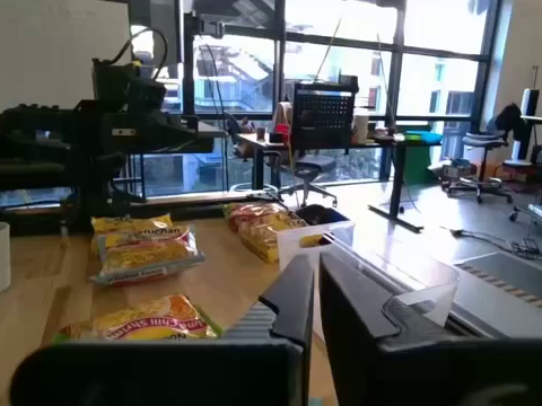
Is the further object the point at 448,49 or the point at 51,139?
the point at 448,49

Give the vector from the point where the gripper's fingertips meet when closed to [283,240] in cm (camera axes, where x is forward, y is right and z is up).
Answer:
(37.2, 0.3, -3.1)

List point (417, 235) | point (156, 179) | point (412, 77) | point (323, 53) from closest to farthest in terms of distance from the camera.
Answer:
point (417, 235) < point (156, 179) < point (323, 53) < point (412, 77)

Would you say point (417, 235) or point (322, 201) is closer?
point (417, 235)

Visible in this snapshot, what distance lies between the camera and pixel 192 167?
3.529 metres

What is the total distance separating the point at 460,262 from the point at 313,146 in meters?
1.314

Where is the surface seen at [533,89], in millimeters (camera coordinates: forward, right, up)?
(4212, 3115, 1348)

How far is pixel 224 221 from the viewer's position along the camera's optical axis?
0.768m

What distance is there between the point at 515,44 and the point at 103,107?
5.299m

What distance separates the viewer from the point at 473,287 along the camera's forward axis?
2165mm

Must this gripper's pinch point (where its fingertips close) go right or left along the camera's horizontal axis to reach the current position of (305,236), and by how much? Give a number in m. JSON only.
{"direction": "right", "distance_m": 0.033}

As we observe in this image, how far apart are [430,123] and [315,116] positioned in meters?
2.884

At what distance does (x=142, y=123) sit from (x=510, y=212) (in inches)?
159.51

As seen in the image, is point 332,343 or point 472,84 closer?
point 332,343

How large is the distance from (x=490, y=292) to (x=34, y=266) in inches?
90.87

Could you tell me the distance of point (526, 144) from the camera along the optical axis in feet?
14.175

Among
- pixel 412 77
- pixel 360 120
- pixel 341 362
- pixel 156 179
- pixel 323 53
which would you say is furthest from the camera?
pixel 412 77

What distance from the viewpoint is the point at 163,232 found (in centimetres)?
56.9

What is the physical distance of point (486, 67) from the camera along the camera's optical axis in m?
4.689

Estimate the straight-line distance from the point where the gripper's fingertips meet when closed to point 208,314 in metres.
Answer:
0.361

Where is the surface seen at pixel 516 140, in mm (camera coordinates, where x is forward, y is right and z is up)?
(4294, 2961, 757)

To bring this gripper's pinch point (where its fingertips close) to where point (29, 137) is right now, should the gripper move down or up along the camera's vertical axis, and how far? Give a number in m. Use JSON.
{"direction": "up", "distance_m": 0.150}

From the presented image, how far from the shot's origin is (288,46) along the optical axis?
363.9cm

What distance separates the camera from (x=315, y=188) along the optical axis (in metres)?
3.912

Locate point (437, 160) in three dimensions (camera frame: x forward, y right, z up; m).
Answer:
(4.843, 2.238, 0.569)

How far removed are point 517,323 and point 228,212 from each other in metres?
1.811

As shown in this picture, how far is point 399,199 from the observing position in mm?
3446
